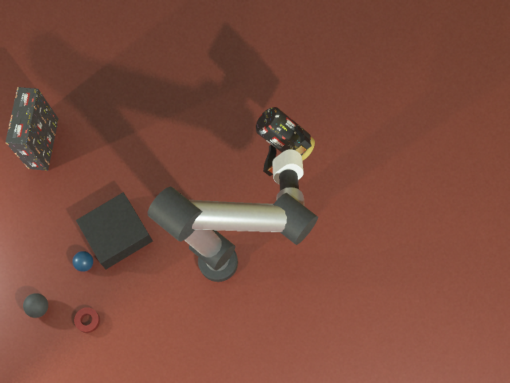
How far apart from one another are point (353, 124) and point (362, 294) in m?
0.494

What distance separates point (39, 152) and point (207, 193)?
48.3 cm

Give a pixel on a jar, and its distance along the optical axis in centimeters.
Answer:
(281, 131), 222.3 centimeters

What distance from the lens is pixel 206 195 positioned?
8.448 ft

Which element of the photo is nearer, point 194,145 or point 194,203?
point 194,203

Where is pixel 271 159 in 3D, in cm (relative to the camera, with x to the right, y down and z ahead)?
(4.1, -8.0, 226.1)

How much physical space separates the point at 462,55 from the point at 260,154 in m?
0.662

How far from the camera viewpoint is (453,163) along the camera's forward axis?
2.555m

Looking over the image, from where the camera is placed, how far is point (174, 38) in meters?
2.744

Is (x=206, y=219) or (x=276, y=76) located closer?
(x=206, y=219)

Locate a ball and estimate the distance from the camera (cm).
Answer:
(83, 261), 247.9 cm

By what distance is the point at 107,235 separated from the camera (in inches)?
97.82

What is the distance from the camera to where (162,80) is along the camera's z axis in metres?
2.701

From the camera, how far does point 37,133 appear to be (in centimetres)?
251.2

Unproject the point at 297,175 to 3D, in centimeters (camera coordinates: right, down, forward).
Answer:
(10.1, -3.9, 215.9)

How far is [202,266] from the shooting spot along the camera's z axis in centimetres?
247.2

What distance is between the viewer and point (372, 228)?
2.510 m

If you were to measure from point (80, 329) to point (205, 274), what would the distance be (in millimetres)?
369
